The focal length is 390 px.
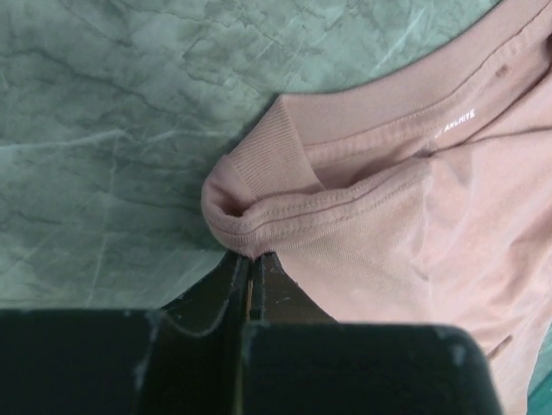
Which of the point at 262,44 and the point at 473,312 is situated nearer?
the point at 262,44

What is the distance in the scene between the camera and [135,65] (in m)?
0.101

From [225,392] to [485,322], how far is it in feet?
0.982

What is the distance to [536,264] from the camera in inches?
10.93

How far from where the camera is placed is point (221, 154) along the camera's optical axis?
0.128 metres

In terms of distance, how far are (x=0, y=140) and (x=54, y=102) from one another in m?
0.016

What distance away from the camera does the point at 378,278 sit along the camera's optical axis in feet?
0.608

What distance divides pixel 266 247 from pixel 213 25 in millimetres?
72

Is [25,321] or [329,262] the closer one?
[25,321]

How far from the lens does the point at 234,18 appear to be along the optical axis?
10.7 centimetres

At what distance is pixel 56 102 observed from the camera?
96mm

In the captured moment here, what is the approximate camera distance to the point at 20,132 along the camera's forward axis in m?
0.096

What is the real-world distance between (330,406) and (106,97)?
98 millimetres

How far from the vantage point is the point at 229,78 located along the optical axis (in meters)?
0.116

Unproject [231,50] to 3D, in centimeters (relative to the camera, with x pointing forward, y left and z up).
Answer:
(11.2, 1.3, 4.6)

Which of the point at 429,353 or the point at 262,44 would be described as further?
the point at 262,44

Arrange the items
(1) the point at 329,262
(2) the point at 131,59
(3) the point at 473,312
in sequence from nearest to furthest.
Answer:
1. (2) the point at 131,59
2. (1) the point at 329,262
3. (3) the point at 473,312

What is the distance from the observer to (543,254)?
0.900ft

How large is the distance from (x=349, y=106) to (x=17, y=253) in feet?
0.388

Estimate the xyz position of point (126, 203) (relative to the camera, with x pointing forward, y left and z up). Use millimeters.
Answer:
(120, 46, 1)

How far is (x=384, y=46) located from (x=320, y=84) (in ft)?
0.093

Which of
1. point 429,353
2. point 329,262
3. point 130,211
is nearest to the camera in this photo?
point 429,353

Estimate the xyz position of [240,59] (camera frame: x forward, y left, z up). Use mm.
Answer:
(114, 10, 44)
